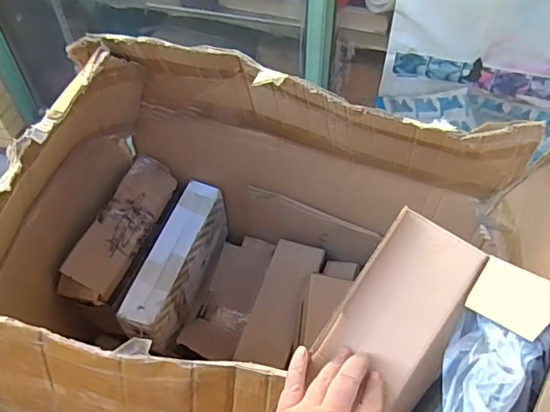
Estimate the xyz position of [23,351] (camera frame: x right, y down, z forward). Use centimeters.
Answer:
(-26.8, 15.5, 56.7)

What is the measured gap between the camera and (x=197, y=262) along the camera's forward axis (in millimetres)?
1153

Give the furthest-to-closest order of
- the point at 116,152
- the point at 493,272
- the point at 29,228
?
1. the point at 116,152
2. the point at 29,228
3. the point at 493,272

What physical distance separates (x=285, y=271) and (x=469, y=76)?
1.989 ft

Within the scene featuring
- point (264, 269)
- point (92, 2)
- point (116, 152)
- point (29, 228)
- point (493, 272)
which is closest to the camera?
point (493, 272)

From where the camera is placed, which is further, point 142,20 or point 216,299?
point 142,20

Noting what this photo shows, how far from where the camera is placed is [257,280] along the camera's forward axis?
118.1cm

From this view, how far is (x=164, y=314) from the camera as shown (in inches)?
41.24

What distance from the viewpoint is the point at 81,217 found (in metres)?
1.042

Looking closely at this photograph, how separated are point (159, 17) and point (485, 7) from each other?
0.782 m

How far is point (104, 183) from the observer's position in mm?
1079

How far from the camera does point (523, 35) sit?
110.5 centimetres

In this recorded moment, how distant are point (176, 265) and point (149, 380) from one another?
0.526 metres

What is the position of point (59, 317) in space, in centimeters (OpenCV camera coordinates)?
(-41.3, 21.4, 101.9)

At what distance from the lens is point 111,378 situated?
554 mm

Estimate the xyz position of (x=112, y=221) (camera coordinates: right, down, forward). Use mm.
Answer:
(-322, 31, 1054)

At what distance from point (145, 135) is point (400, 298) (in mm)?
831

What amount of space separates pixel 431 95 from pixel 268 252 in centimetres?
53.9

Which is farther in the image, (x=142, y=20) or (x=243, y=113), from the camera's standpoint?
(x=142, y=20)

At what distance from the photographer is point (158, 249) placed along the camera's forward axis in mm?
1082

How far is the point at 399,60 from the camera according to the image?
1221 mm

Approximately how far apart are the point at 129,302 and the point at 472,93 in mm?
891

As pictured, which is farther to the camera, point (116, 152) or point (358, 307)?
point (116, 152)
